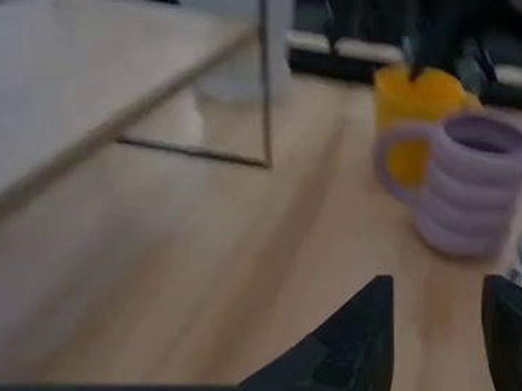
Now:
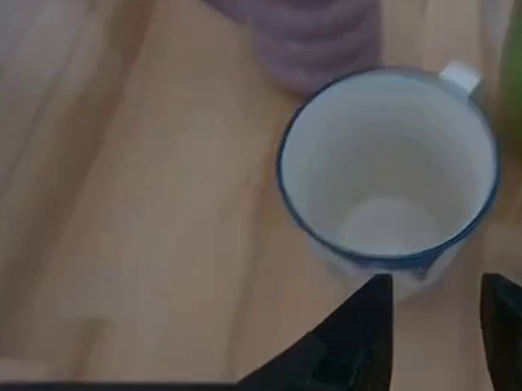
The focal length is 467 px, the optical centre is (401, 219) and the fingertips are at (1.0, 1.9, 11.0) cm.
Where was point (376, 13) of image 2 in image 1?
[512, 209]
